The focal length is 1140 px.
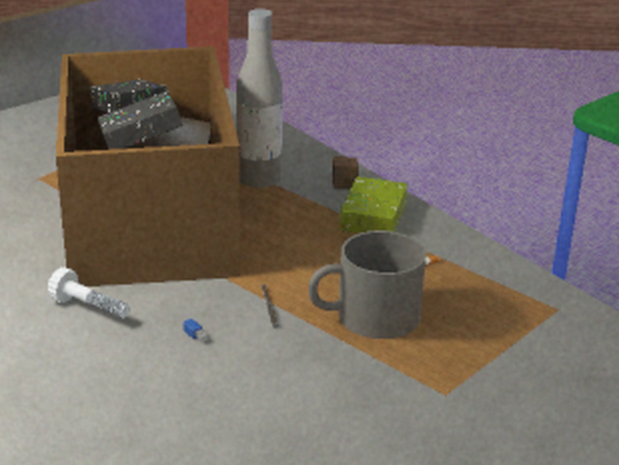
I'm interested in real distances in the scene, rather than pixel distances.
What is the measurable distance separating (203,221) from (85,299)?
159mm

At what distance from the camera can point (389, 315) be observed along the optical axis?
3.992 feet

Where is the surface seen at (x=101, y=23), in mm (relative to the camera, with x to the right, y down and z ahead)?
(-326, -329, 1767)

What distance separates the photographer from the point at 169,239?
128.7cm

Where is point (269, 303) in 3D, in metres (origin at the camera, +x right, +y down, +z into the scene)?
(-0.045, 0.079, 1.272)

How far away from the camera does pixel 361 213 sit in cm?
140.9

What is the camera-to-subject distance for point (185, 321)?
48.25 inches

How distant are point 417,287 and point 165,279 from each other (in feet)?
0.969

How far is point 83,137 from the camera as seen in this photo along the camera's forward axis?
152.1 cm

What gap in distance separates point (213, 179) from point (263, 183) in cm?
26.4

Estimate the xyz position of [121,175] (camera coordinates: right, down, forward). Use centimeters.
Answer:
(-20.6, -6.3, 123.6)

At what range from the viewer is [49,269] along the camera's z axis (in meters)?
1.331

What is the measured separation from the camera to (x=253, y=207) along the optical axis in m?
1.473

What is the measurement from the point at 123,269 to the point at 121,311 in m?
0.088

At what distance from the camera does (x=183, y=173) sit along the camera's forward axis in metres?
1.248

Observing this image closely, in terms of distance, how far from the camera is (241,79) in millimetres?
1460
